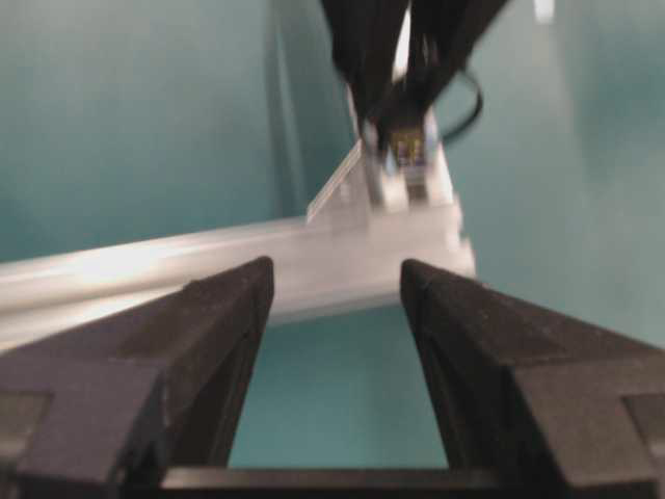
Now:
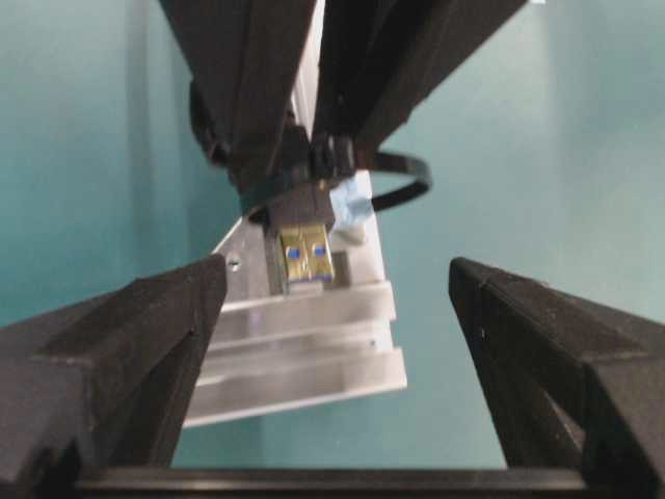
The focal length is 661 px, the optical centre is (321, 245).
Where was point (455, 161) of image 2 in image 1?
[496, 141]
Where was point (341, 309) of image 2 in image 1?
[422, 223]
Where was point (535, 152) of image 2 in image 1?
[555, 133]
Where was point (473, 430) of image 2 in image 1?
hidden
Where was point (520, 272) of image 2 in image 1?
[551, 217]
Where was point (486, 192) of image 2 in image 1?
[521, 162]
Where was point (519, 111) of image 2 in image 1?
[540, 105]
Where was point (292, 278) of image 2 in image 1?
[393, 175]
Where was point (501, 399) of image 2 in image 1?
on the gripper
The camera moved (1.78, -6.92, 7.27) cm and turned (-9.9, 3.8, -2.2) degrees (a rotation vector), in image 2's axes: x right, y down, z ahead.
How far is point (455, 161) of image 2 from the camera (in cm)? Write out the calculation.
Match in image 1: (496, 141)
Lens distortion: small
With the camera's turn undone = (496, 141) rotated by (9.9, -3.8, 2.2) degrees = (462, 28)
Shift in y = 28 − 161 = -133 px
Pixels from centre = 28 − 245 = -217 px
Depth = (focal length × move down − pixels from centre × move ahead) ÷ shift = (661 × (-6.92) − (-217) × 7.27) ÷ (-133) = (-4574.12 − (-1577.59)) ÷ (-133) = -2996.53 ÷ (-133) = 22.5 cm
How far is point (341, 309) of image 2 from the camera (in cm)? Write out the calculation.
Match in image 1: (422, 223)
Lens distortion: small
With the camera's turn undone = (422, 223) rotated by (9.9, -3.8, 2.2) degrees = (382, 111)
Shift in y = 111 − 309 = -198 px
Pixels from centre = 111 − 245 = -134 px
Depth = (focal length × move down − pixels from centre × move ahead) ÷ shift = (661 × (-6.92) − (-134) × 7.27) ÷ (-198) = (-4574.12 − (-974.18)) ÷ (-198) = -3599.94 ÷ (-198) = 18.2 cm
